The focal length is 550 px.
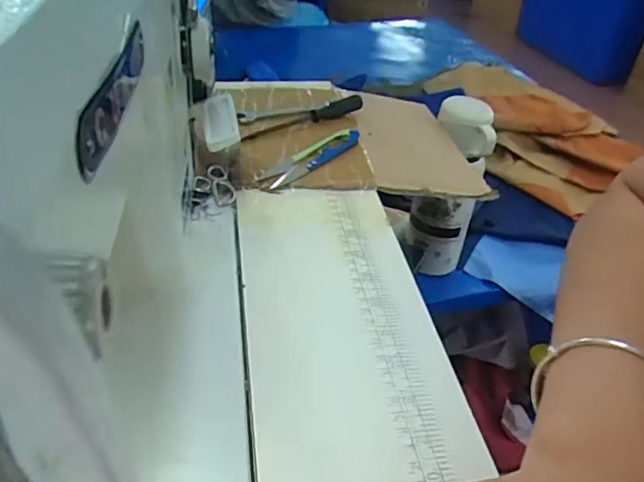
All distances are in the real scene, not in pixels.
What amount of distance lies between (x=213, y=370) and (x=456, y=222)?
448 mm

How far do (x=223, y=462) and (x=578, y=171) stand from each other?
869 mm

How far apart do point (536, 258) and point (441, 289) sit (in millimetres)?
148

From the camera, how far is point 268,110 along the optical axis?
0.57m

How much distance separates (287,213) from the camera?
0.44 m

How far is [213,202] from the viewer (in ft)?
1.47

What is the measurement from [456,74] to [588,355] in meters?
0.94

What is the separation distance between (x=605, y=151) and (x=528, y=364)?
0.45 m

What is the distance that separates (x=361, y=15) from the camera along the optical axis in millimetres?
1820

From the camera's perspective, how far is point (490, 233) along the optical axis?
807 mm

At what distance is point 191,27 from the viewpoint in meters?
0.35

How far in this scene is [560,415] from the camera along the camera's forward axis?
0.25m

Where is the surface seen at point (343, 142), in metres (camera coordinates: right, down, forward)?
(0.020, -0.093, 0.520)

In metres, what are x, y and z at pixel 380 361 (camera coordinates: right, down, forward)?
(0.035, 0.073, 0.333)

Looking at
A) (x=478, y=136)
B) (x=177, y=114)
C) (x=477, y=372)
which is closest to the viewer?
(x=177, y=114)

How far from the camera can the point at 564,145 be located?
102.1 cm

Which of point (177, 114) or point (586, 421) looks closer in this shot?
point (586, 421)

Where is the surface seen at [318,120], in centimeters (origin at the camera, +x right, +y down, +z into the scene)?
(-0.4, -12.1, 55.3)

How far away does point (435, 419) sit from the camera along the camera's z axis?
0.984 ft

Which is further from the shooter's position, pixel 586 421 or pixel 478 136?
pixel 478 136

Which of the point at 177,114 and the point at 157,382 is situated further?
the point at 177,114

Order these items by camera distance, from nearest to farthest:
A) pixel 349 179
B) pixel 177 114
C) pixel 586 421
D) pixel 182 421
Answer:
pixel 586 421
pixel 182 421
pixel 177 114
pixel 349 179

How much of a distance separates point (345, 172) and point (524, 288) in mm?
362
